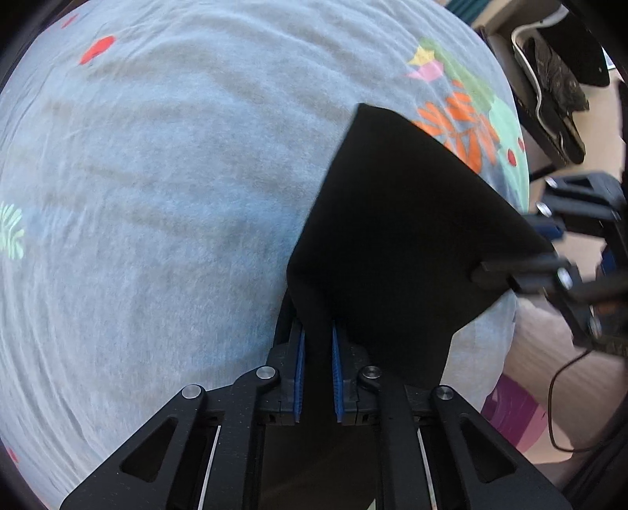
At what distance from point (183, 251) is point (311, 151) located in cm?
11.4

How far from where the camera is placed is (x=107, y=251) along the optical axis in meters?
0.12

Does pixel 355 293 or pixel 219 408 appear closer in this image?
pixel 219 408

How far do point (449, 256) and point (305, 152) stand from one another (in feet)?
0.45

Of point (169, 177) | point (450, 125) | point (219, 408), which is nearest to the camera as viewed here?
point (219, 408)

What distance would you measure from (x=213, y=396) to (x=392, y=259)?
13.9cm

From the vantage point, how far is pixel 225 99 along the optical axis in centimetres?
14.9

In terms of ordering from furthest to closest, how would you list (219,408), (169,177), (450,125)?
(450,125)
(169,177)
(219,408)

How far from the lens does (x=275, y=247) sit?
156 millimetres

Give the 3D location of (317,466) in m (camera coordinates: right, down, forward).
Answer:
(0.003, 0.175, 0.154)

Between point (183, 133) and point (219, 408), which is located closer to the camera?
point (219, 408)

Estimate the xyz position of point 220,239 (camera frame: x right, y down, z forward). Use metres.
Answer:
(-0.060, -0.016, 0.147)

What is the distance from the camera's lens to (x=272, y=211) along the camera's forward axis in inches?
6.16

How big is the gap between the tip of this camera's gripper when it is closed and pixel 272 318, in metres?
0.04

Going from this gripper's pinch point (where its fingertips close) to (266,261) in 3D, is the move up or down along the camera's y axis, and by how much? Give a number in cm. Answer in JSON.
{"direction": "up", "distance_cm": 3.6}

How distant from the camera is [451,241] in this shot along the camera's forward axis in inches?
6.56

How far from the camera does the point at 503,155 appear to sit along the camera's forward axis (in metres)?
0.22

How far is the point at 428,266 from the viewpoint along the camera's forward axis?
17.0cm

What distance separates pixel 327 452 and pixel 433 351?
123 mm

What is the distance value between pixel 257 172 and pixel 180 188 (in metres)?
0.06

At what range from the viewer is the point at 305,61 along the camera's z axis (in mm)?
162

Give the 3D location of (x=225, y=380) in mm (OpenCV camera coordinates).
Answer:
(-60, 79, 141)

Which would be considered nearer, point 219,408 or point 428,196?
point 219,408

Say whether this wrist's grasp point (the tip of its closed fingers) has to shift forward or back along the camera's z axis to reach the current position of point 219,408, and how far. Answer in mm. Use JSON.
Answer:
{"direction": "back", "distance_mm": 64}

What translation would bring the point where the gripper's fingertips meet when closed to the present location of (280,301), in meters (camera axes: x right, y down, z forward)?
(-0.022, -0.010, 0.025)

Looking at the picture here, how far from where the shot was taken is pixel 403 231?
0.16m

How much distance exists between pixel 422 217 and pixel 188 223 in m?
0.16
